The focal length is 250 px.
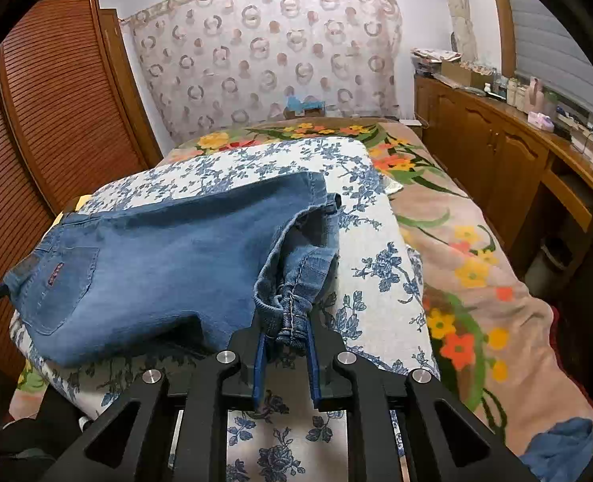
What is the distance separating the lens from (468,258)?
491 mm

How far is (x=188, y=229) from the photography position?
10.65 inches

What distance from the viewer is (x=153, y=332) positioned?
0.141 meters

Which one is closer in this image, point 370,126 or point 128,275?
point 128,275

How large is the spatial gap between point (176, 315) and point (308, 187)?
7.64 inches

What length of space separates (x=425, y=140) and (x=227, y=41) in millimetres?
1825

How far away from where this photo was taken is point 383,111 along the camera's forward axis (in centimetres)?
182.4

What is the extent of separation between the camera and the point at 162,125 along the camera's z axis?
6.507 ft

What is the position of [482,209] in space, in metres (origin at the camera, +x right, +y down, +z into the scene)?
(1.062, -0.186, 1.117)

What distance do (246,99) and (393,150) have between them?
1465mm

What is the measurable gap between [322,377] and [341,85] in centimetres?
214.7

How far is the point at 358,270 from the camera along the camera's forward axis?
0.225 meters

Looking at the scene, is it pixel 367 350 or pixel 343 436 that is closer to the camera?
pixel 343 436

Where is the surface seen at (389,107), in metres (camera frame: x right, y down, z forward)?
(0.799, -1.136, 1.789)

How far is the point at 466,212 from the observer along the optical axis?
62.2cm

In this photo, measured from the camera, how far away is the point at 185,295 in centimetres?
16.8

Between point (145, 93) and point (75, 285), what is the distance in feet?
7.722

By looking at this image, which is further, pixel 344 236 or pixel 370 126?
pixel 370 126

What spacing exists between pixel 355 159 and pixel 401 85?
75.23 inches

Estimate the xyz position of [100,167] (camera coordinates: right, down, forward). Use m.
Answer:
(-0.968, -0.380, 0.918)

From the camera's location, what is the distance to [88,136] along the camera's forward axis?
807 mm

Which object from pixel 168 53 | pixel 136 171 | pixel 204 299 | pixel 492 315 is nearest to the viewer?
pixel 204 299

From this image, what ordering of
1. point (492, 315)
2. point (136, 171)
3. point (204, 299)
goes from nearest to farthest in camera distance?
point (204, 299) → point (492, 315) → point (136, 171)
